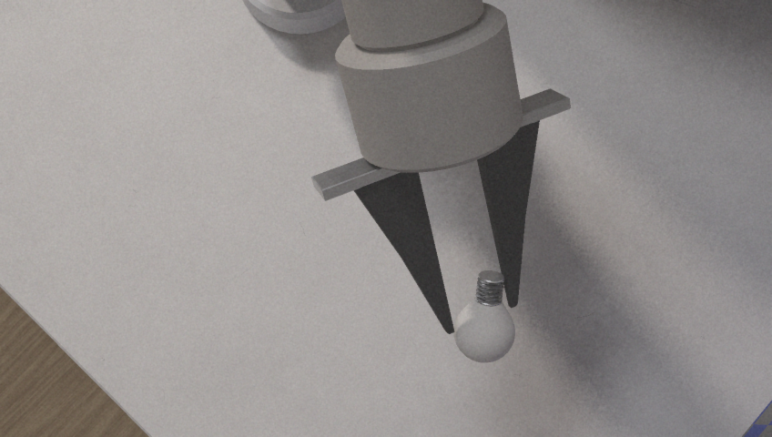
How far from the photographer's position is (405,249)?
0.420 meters

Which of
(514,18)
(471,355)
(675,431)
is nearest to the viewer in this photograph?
(471,355)

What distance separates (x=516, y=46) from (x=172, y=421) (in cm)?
40.0

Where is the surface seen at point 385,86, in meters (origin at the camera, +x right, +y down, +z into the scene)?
(0.000, -0.054, 0.362)

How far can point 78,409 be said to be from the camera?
140.6 centimetres

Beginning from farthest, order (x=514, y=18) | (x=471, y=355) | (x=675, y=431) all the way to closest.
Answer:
(x=514, y=18)
(x=675, y=431)
(x=471, y=355)

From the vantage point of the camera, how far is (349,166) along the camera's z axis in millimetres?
404

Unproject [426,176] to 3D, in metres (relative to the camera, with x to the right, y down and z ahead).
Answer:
(0.032, -0.033, 0.700)

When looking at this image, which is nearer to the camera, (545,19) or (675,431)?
(675,431)

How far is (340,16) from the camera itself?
0.716 meters

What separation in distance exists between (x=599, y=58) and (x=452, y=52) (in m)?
0.402

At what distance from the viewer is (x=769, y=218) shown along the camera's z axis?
2.282 ft

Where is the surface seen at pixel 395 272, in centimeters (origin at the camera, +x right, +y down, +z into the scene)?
(0.7, 4.2, 68.4)

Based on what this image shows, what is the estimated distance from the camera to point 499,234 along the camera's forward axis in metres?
0.436

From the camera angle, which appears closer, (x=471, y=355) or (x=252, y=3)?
(x=471, y=355)

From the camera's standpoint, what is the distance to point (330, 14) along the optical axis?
699mm

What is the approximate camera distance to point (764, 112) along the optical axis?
2.342ft

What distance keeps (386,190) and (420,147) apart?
0.127 feet

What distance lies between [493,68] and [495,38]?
0.012 meters

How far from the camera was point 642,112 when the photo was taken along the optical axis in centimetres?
71.3

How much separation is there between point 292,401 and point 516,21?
354 millimetres
